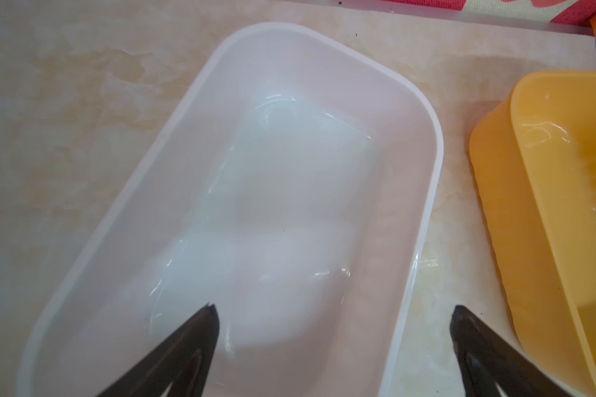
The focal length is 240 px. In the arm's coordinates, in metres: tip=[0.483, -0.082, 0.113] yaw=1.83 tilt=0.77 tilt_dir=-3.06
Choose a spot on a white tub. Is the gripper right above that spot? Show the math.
White tub: at (268, 216)
Where the gripper would land: (311, 288)
Offset right in the picture ≈ -0.036 m
Offset up in the picture ≈ 0.052 m
Picture right, in the arm's axes = (cos(yaw), sin(yaw)) = (cos(1.83), sin(1.83)) = (-0.256, 0.967)
Picture up, in the arm's axes = (-sin(yaw), cos(yaw)) = (-0.967, -0.256)
Move = offset right × picture right + offset up × picture up = -0.036 × (-0.256, 0.967) + 0.052 × (-0.967, -0.256) = (-0.041, -0.048) m
New position = tip + move = (0.483, -0.082) + (-0.041, -0.048) = (0.442, -0.130) m
Length of the move = √((-0.041)² + (-0.048)²) = 0.063 m
Lined up (within 0.02 m)? 0.063 ≥ 0.02, so no
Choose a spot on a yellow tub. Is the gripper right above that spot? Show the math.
Yellow tub: at (576, 159)
Where the gripper would land: (311, 288)
Offset right in the picture ≈ 0.289 m
Offset up in the picture ≈ 0.114 m
Picture right, in the arm's axes = (cos(yaw), sin(yaw)) = (cos(1.83), sin(1.83)) = (-0.256, 0.967)
Picture up, in the arm's axes = (-sin(yaw), cos(yaw)) = (-0.967, -0.256)
Move = offset right × picture right + offset up × picture up = 0.289 × (-0.256, 0.967) + 0.114 × (-0.967, -0.256) = (-0.184, 0.250) m
New position = tip + move = (0.483, -0.082) + (-0.184, 0.250) = (0.299, 0.168) m
Length of the move = √((-0.184)² + 0.250²) = 0.310 m
Lined up (within 0.02 m)? 0.310 ≥ 0.02, so no
